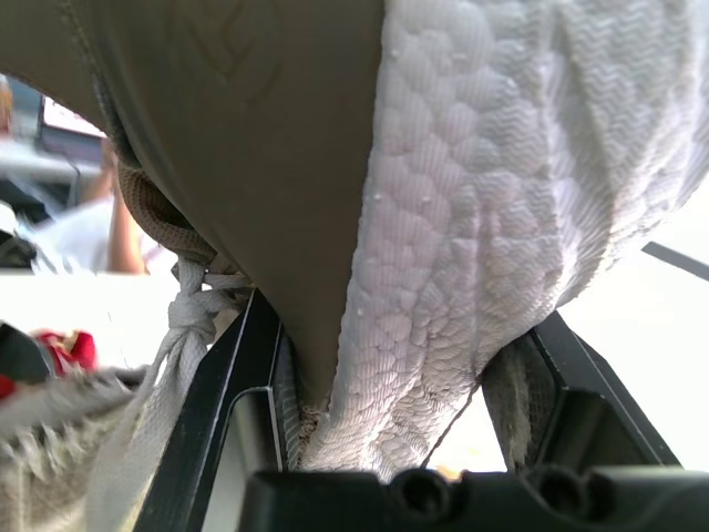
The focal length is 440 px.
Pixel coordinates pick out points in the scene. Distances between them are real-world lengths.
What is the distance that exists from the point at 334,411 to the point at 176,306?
40 millimetres

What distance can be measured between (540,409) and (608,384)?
0.42 inches

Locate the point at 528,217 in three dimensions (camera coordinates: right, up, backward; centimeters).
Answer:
(2.3, 0.6, -5.7)

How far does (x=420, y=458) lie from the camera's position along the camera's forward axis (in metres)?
0.105

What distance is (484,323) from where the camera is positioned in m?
0.068

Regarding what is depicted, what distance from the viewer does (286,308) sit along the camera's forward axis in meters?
0.072

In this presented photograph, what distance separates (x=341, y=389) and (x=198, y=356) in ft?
0.105

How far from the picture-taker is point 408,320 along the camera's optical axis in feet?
0.217

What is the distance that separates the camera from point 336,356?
0.074 meters

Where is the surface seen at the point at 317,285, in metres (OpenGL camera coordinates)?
(-0.006, -0.004, -0.066)

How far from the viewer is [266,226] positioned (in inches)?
2.48

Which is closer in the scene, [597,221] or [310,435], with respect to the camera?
[597,221]

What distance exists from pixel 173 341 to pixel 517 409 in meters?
0.068

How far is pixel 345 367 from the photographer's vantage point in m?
0.071

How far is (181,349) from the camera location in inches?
3.50

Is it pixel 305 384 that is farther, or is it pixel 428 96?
pixel 305 384

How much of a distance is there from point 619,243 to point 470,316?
0.025 meters

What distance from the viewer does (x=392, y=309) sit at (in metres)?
0.064

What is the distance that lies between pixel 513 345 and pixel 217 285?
0.061 metres

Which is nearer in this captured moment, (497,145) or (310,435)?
(497,145)

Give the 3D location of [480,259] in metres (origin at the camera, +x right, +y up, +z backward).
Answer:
(0.017, 0.000, -0.060)
